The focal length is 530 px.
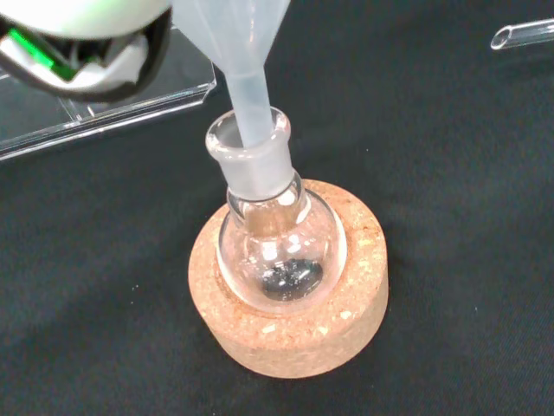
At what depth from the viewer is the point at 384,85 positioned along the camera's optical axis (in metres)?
0.302

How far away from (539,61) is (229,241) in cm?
21.0

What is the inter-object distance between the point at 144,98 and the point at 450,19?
0.642 ft

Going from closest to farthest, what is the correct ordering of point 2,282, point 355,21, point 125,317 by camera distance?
point 125,317 → point 2,282 → point 355,21

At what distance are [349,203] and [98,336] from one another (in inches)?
4.85

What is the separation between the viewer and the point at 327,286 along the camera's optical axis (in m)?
0.191

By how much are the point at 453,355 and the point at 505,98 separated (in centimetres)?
14.7

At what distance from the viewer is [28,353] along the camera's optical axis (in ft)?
0.766

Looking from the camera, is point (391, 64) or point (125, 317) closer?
point (125, 317)

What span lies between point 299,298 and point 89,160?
177mm

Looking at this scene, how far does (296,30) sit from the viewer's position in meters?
0.353

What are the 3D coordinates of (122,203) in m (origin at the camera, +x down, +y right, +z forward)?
(-0.003, -0.083, 0.281)

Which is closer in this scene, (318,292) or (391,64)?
(318,292)

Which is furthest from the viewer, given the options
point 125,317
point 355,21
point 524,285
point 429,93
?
point 355,21

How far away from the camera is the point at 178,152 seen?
29.8cm

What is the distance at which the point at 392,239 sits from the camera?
237mm

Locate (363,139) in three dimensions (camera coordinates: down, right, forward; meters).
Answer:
(-0.036, 0.044, 0.278)

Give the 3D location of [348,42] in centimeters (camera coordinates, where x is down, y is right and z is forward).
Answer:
(-10.4, 4.3, 33.3)

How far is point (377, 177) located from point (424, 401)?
110mm

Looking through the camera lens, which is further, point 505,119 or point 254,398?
point 505,119

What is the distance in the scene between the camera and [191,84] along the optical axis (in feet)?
1.090

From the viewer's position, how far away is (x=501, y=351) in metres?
0.197

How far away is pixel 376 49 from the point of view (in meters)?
0.324
